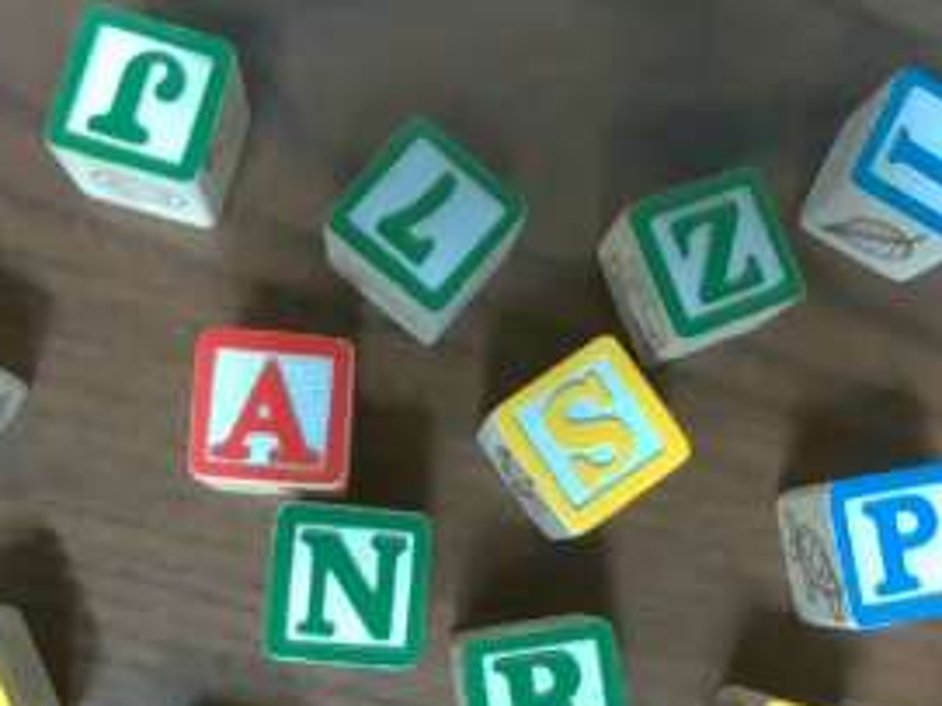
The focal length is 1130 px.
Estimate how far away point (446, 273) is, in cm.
22.2
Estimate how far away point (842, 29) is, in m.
0.269
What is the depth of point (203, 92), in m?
0.219
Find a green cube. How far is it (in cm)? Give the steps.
Pixel: (425, 220)
Endpoints: (362, 177), (484, 281)
Apparent span = √((484 − 362)² + (281 − 177)²) = 160 px
Physical span ≈ 3.1 cm
Distance = focal length × physical span ÷ apparent span = 1130 × 3.1 ÷ 160 = 21.9 cm
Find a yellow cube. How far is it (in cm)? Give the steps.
Pixel: (582, 436)
Endpoints: (538, 378), (626, 503)
Apparent span = √((626 − 538)² + (503 − 378)²) = 153 px
Physical span ≈ 3.0 cm
Distance = focal length × physical span ÷ apparent span = 1130 × 3.0 ÷ 153 = 22.2 cm
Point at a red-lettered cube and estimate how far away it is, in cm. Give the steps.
Pixel: (272, 380)
Endpoints: (265, 493), (278, 333)
Apparent span = √((278 − 265)² + (493 − 333)²) = 161 px
Physical span ≈ 3.1 cm
Distance = focal length × physical span ÷ apparent span = 1130 × 3.1 ÷ 161 = 21.8 cm
